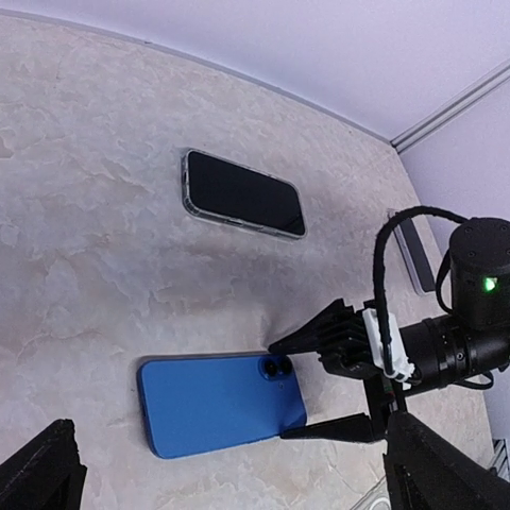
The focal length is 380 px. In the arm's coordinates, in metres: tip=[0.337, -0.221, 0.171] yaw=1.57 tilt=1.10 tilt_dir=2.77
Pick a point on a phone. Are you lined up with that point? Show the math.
Phone: pixel (222, 403)
Where the gripper would land if it went straight down: (85, 440)
Error right in the image: about 0.100 m
Error up in the image: about 0.035 m
Image right, in the arm's axes = (cos(yaw), sin(yaw)) = (cos(1.57), sin(1.57)) = (0.001, 1.000)
Image up, in the arm's axes = (-sin(yaw), cos(yaw)) = (-1.000, 0.001)
Move = error right * image right + error up * image up = 0.100 * (0.001, 1.000) + 0.035 * (-1.000, 0.001) = (-0.035, 0.100) m
Goal = tip + move = (0.337, -0.221) + (-0.035, 0.100) = (0.302, -0.121) m
Distance to move = sqrt((-0.035)^2 + 0.100^2) = 0.106 m
Lined up (within 0.02 m)? 0.106 >= 0.02, so no
